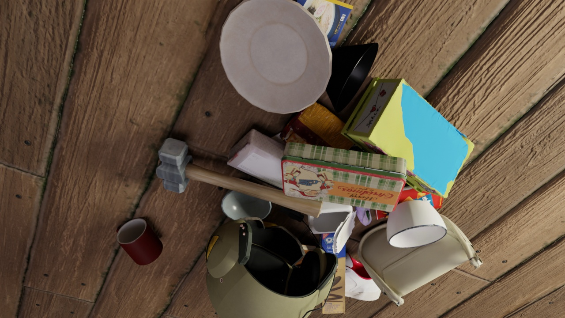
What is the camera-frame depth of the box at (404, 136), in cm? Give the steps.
Edge pixels: (360, 99), (458, 173)
Real size parallel to the image plane ≈ 21.7 cm
Size in the image = √((458 − 360)² + (173 − 99)²) = 123 px
Focal length ≈ 410 px
Depth = focal length × real size / size in the image = 410 × 21.7 / 123 = 72.3 cm
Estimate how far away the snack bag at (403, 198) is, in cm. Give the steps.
Edge pixels: (375, 211), (443, 199)
Real size parallel to the image plane ≈ 14.7 cm
Size in the image = √((443 − 375)² + (211 − 199)²) = 69 px
Depth = focal length × real size / size in the image = 410 × 14.7 / 69 = 87.3 cm
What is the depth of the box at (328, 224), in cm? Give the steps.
Edge pixels: (334, 203), (334, 253)
Real size parallel to the image plane ≈ 10.5 cm
Size in the image = 253 − 203 = 50 px
Depth = focal length × real size / size in the image = 410 × 10.5 / 50 = 86.1 cm
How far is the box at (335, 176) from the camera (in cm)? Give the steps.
Edge pixels: (281, 163), (406, 182)
Real size parallel to the image plane ≈ 21.7 cm
Size in the image = √((406 − 281)² + (182 − 163)²) = 126 px
Depth = focal length × real size / size in the image = 410 × 21.7 / 126 = 70.6 cm
